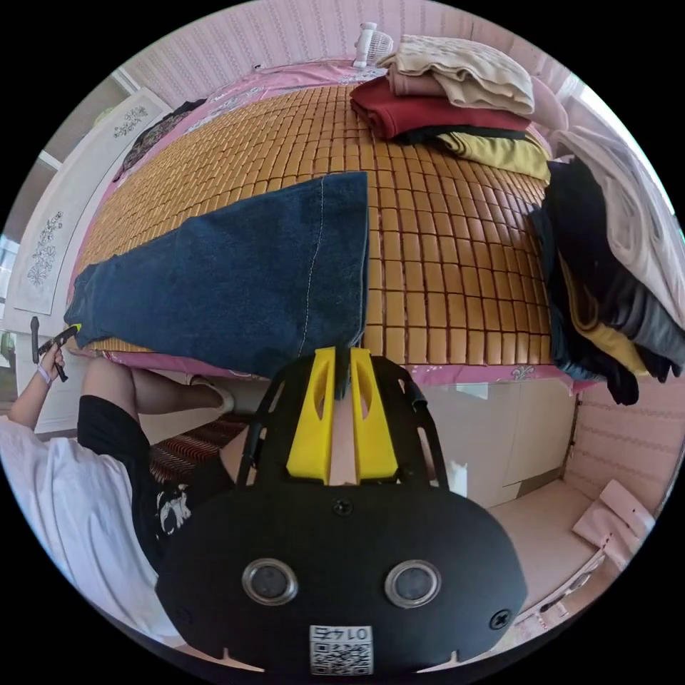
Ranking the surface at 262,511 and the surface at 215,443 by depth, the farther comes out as the surface at 215,443.
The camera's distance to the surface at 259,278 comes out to 8 inches.
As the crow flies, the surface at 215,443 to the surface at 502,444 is 43 inches.
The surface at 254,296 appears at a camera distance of 8 inches.
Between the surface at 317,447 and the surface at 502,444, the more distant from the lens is the surface at 502,444.
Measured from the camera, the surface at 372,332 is 8 inches away.
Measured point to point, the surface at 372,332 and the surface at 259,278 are 5 inches apart.
